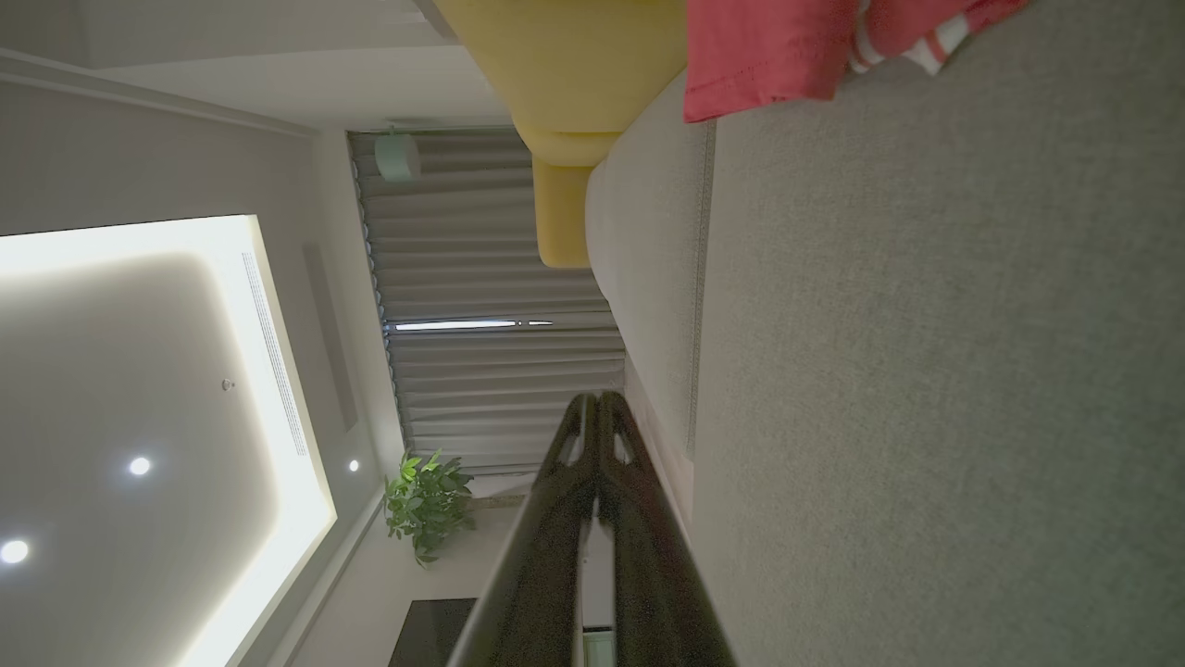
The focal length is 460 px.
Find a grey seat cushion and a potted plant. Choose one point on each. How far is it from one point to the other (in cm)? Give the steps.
Grey seat cushion: at (652, 179), depth ≈ 65.9 cm
Potted plant: at (426, 498), depth ≈ 331.8 cm
Gap in the image plane ≈ 178.4 cm
Depth gap = 331.8 − 65.9 = 265.9 cm
Total distance = √(gap in the image plane² + depth gap²) = √(178.4² + 265.9²) = 320.2 cm
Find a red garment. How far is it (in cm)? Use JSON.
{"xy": [746, 72], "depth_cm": 19.9}
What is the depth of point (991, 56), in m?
0.12
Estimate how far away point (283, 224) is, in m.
2.90
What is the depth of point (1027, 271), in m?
0.11
